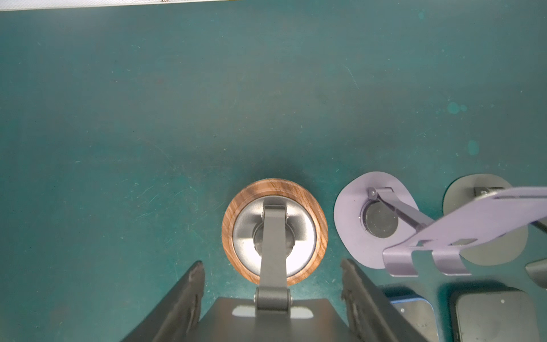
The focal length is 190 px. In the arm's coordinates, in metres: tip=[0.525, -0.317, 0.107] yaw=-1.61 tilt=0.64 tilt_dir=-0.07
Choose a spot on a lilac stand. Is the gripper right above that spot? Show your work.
Lilac stand: at (349, 207)
Where the gripper would land: (269, 277)
Error right in the picture: about 0.083 m
Error up in the picture: about 0.028 m
Picture right, in the arm's axes = (cos(yaw), sin(yaw)) = (cos(-1.61), sin(-1.61)) = (-0.039, -0.999)
Picture up, in the arm's axes = (-sin(yaw), cos(yaw)) = (0.999, -0.039)
Move = error right * picture right + error up * picture up = 0.083 * (-0.039, -0.999) + 0.028 * (0.999, -0.039) = (0.025, -0.084) m
New position = tip + move = (0.525, -0.317) + (0.025, -0.084) = (0.550, -0.401) m
Distance to move = sqrt(0.025^2 + (-0.084)^2) = 0.088 m
Lined up (within 0.02 m)? 0.088 >= 0.02, so no
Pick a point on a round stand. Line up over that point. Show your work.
Round stand: at (245, 234)
Where the gripper would land: (269, 277)
Error right in the picture: about -0.018 m
Error up in the picture: about 0.008 m
Picture right, in the arm's axes = (cos(yaw), sin(yaw)) = (cos(-1.61), sin(-1.61)) = (-0.039, -0.999)
Picture up, in the arm's axes = (-sin(yaw), cos(yaw)) = (0.999, -0.039)
Move = error right * picture right + error up * picture up = -0.018 * (-0.039, -0.999) + 0.008 * (0.999, -0.039) = (0.009, 0.018) m
New position = tip + move = (0.525, -0.317) + (0.009, 0.018) = (0.534, -0.299) m
Distance to move = sqrt(0.009^2 + 0.018^2) = 0.02012 m
Lined up to begin with (within 0.02 m)? 0.02012 >= 0.02, so no
